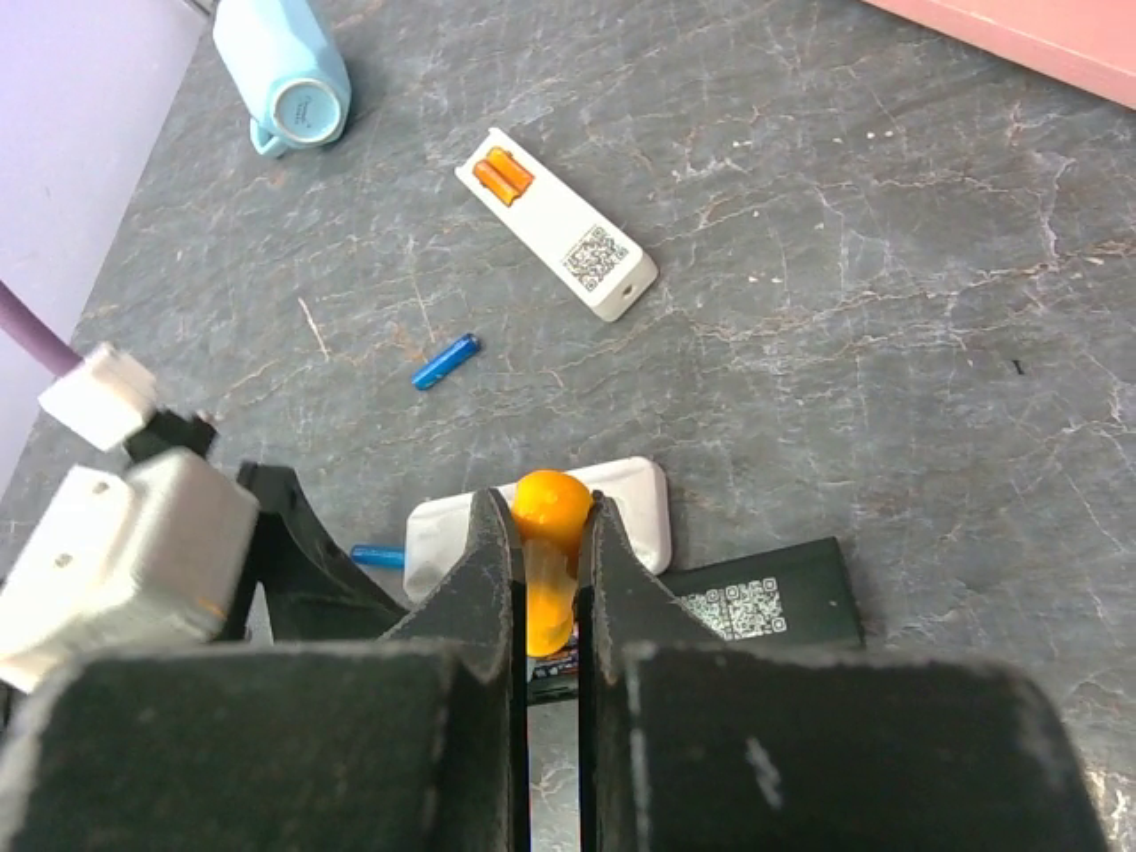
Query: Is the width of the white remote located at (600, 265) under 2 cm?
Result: no
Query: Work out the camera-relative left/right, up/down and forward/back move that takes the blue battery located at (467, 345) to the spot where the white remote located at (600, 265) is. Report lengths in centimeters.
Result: right by 6.7 cm, up by 3.1 cm, back by 4.7 cm
